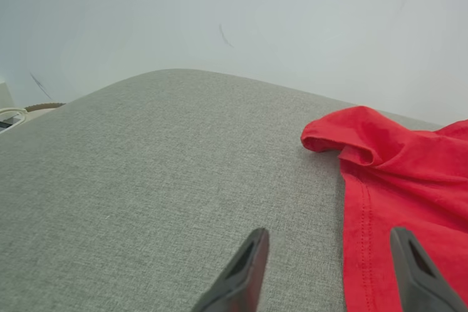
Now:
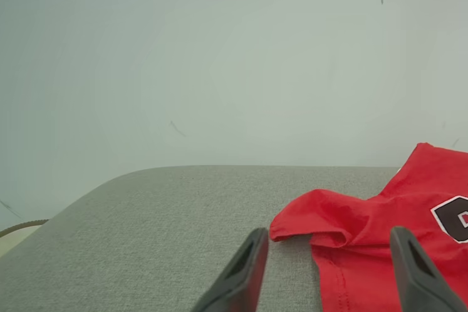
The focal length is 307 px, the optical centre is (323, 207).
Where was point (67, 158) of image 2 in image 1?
[106, 44]
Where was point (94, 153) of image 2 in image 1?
[134, 45]
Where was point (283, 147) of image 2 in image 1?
[328, 81]
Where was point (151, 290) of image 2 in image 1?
[191, 175]
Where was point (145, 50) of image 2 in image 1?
out of view
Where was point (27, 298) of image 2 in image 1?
[63, 156]
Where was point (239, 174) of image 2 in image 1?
[285, 92]
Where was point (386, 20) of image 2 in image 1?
out of view
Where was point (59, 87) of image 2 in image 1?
out of view
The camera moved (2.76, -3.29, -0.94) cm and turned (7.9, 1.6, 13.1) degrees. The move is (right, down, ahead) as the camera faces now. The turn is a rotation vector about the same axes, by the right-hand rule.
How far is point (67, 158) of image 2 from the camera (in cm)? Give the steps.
In image 1: (106, 44)
Lens distortion: too large to triangulate
Depth by eye: about 60.4 cm
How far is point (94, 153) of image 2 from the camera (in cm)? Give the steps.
In image 1: (134, 45)
Lens distortion: too large to triangulate
Depth by eye: about 60.2 cm
